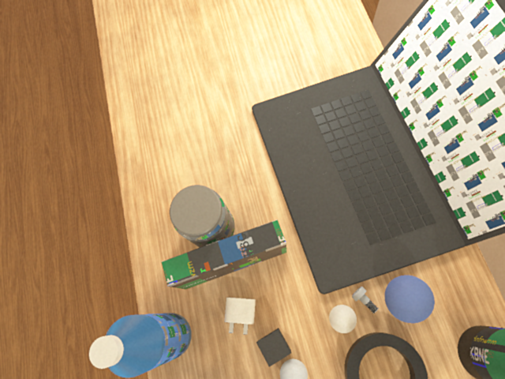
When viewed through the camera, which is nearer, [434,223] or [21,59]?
[434,223]

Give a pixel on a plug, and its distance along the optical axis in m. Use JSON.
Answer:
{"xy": [240, 313], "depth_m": 0.542}

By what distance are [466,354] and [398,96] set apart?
41.2cm

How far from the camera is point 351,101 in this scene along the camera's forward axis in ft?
2.13

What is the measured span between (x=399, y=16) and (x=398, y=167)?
0.83 metres

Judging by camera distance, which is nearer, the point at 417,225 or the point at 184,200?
the point at 184,200

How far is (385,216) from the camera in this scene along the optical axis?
0.58 metres

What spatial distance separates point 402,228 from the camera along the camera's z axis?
569 mm

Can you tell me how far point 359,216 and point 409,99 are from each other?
21.8 cm

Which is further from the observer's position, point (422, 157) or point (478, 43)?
point (422, 157)

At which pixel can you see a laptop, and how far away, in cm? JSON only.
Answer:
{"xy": [398, 148], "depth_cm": 61.2}

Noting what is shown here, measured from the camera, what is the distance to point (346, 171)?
60.8 cm

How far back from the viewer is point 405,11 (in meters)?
1.15

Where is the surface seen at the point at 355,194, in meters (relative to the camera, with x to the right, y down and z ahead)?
(0.171, 0.009, 0.594)

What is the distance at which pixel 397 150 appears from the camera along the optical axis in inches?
24.06

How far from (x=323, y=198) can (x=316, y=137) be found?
0.11m

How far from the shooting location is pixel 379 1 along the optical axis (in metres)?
1.29

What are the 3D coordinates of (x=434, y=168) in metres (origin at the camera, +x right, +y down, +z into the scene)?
(0.296, -0.034, 0.581)

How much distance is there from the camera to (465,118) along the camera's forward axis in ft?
1.70
